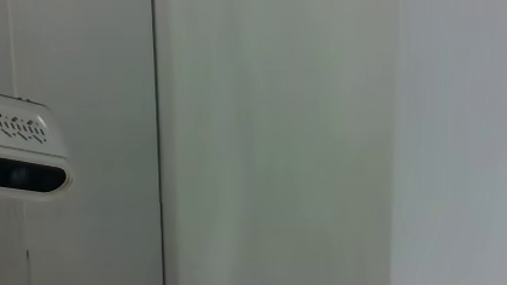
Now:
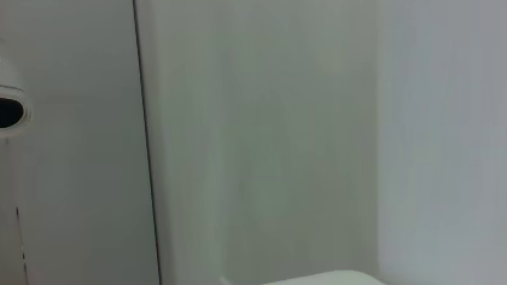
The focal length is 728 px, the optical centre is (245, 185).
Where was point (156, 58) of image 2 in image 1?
[174, 111]
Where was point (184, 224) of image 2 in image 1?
[193, 275]
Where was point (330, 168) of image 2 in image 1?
[343, 232]
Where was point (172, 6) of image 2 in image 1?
[193, 63]
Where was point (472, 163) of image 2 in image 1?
[488, 243]
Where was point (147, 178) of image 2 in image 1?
[158, 226]
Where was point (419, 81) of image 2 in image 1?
[438, 160]
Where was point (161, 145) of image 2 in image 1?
[174, 196]
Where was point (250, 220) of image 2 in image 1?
[260, 276]
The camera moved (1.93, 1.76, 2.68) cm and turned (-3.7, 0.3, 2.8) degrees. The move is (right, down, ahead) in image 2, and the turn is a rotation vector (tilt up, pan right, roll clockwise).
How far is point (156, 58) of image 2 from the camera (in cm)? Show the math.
In image 1: (174, 111)
Lens distortion: small
With the camera's turn undone = (174, 111) rotated by (3.7, -0.3, -2.8) degrees = (165, 67)
Parallax in x = 165 − 156 = 9 px, too small to triangulate
Depth by eye ≈ 174.9 cm
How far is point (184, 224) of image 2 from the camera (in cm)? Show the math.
In image 1: (193, 275)
Lens distortion: small
With the camera's turn undone = (193, 275) rotated by (3.7, -0.3, -2.8) degrees = (193, 230)
Parallax in x = 193 − 184 = 9 px, too small to triangulate
Depth by eye ≈ 174.5 cm
